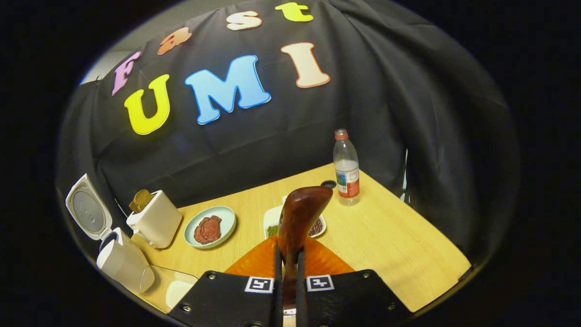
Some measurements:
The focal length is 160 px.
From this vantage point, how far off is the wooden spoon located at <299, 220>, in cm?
Around 8.5 centimeters.
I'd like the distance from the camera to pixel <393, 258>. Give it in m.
Around 0.192 meters.
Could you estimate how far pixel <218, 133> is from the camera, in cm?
Maybe 64.8 centimeters.
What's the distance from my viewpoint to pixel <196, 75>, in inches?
The camera is 21.0 inches from pixel <196, 75>.
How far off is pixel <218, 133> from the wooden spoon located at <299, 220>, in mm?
The distance is about 681 millimeters.
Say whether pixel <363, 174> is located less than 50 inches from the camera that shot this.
yep
